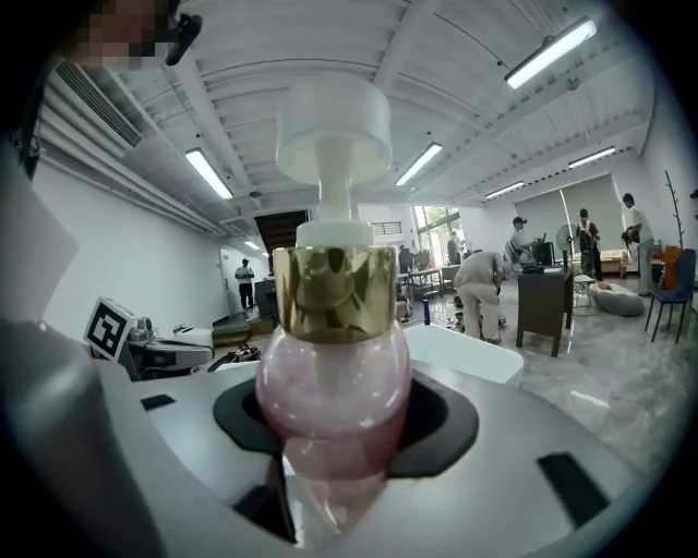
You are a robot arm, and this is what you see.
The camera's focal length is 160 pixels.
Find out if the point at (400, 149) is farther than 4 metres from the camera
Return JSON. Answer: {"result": false}
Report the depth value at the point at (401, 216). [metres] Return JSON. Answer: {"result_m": 5.21}
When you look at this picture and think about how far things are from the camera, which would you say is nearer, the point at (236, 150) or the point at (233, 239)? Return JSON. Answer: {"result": "point at (236, 150)"}
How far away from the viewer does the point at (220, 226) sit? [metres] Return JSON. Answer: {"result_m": 3.30}
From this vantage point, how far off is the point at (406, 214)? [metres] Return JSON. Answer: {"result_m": 5.22}
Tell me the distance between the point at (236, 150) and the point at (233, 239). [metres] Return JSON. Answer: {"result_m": 3.66}
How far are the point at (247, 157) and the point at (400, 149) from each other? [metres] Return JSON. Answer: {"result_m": 2.41}
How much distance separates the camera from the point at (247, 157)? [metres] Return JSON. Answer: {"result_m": 1.84}
